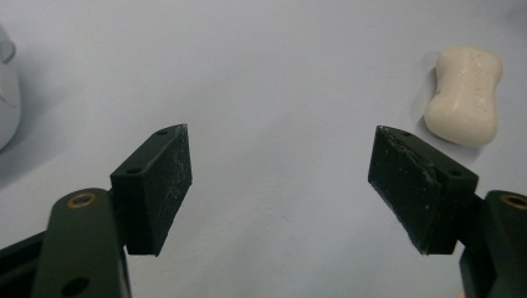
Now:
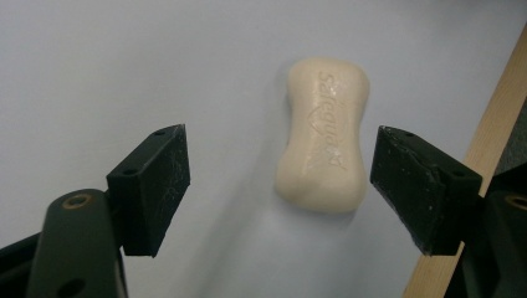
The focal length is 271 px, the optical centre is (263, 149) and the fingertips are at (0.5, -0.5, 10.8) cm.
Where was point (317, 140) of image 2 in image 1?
[467, 90]
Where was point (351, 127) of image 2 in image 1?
[491, 88]
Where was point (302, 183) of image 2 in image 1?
[450, 116]
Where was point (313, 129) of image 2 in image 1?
[463, 83]
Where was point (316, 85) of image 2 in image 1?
[467, 59]
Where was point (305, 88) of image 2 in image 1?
[458, 61]
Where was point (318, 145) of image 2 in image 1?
[467, 93]
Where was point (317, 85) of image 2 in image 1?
[468, 59]
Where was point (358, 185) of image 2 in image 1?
[494, 124]
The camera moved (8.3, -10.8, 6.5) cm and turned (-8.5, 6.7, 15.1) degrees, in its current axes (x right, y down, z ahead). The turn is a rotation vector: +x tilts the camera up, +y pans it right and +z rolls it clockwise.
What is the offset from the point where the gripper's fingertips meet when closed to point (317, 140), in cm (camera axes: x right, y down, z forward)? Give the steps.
Same point in image 1: (467, 90)
Lens distortion: small
Without the rotation = (467, 90) rotated by (8.5, -6.7, -15.1) degrees = (405, 5)
Shift in y = 5 - 140 = -135 px
Pixels from centre = 5 - 149 = -144 px
Depth = (focal length * move down - pixels from centre * move ahead) / shift = (271 * (-10.8) - (-144) * 6.5) / (-135) = (-2926.8 - (-936)) / (-135) = -1990.8 / (-135) = 14.7 cm
Right of the camera = (x - centre x) * depth / focal length = (317 - 263) * 14.7 / 271 = 2.9 cm
Down from the camera = (y - centre y) * depth / focal length = (140 - 149) * 14.7 / 271 = -0.5 cm
From the fingertips = (right, down, depth) - fingertips = (2.9, -0.5, 14.7) - (0.5, -0.5, 10.8) = (2.4, 0.0, 3.9) cm
Is that point where the fingertips would close? no
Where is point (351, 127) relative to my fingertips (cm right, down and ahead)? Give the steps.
Same point in image 1: (491, 88)
Lens distortion: small
Without the rotation = (491, 88) rotated by (8.5, -6.7, -15.1) degrees = (426, -2)
Shift in y = -2 - 127 = -129 px
Pixels from centre = -2 - 149 = -151 px
Depth = (focal length * move down - pixels from centre * move ahead) / shift = (271 * (-10.8) - (-151) * 6.5) / (-129) = (-2926.8 - (-981.5)) / (-129) = -1945.3 / (-129) = 15.1 cm
Right of the camera = (x - centre x) * depth / focal length = (351 - 263) * 15.1 / 271 = 4.9 cm
Down from the camera = (y - centre y) * depth / focal length = (127 - 149) * 15.1 / 271 = -1.2 cm
From the fingertips = (right, down, depth) - fingertips = (4.9, -1.2, 15.1) - (0.5, -0.5, 10.8) = (4.4, -0.7, 4.3) cm
Is that point where the fingertips would close? no
